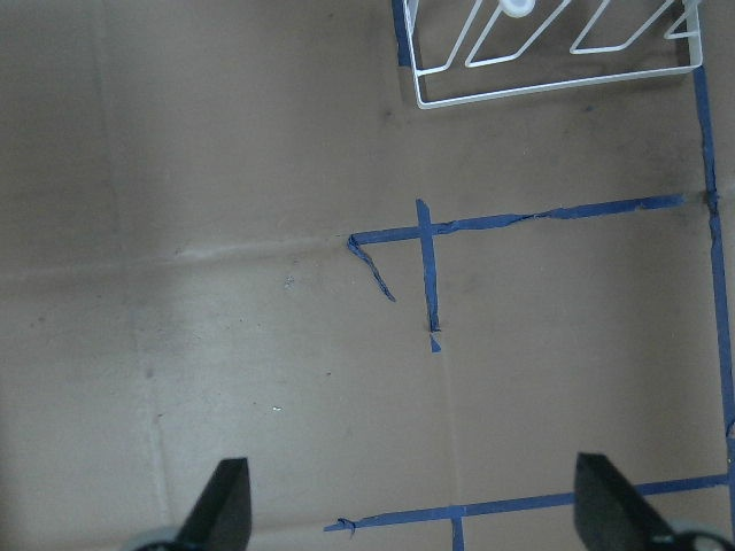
Question: How much distance lies between pixel 71,326 and pixel 161,464, point to point?
A) 4.2 cm
B) 14.0 cm
C) 7.7 cm
D) 25.4 cm
Answer: B) 14.0 cm

Question: the depth at pixel 704,156?
A) 43.9 cm
B) 17.5 cm
C) 27.7 cm
Answer: A) 43.9 cm

Question: If I'm looking through this camera, how far away is pixel 365,427?
A) 92.3 cm
B) 22.3 cm
C) 45.4 cm
D) 187.9 cm
Answer: C) 45.4 cm

